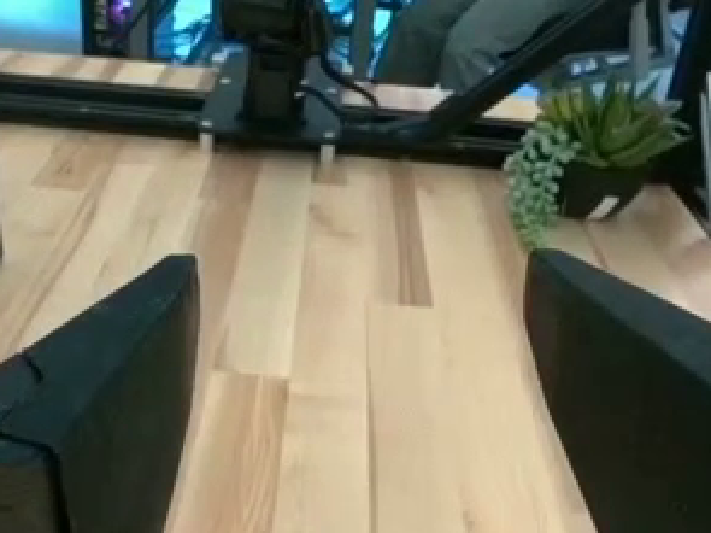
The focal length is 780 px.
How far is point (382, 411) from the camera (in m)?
0.425
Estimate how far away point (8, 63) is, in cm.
84.9
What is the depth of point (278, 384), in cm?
43.9
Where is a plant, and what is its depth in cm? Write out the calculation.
Location: (610, 131)
Edge pixels: (510, 196), (652, 93)
Apparent size = sqrt((652 - 510)^2 + (196 - 93)^2) = 175 px
Actual size: about 13.1 cm
Depth = focal length * actual size / apparent size = 780 * 13.1 / 175 = 58.4 cm
